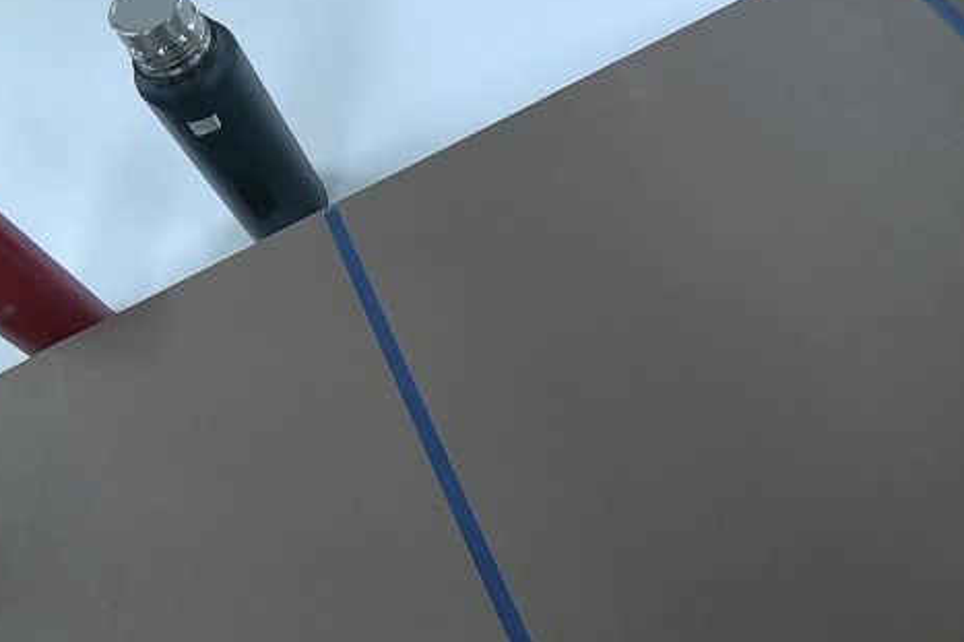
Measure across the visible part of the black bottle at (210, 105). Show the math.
Physical size ≈ 6.5 cm
Opposite edges: (169, 130), (256, 78)
Apparent size = √((256 − 169)² + (130 − 78)²) = 101 px
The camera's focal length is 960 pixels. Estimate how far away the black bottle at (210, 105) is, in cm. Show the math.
Distance = focal length × physical size / apparent size = 960 × 6.5 / 101 = 61.8 cm
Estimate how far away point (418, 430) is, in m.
0.547
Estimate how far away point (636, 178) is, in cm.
59.1
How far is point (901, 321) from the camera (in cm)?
51.5
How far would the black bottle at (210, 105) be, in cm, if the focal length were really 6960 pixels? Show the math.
Distance = focal length × physical size / apparent size = 6960 × 6.5 / 101 = 447.9 cm
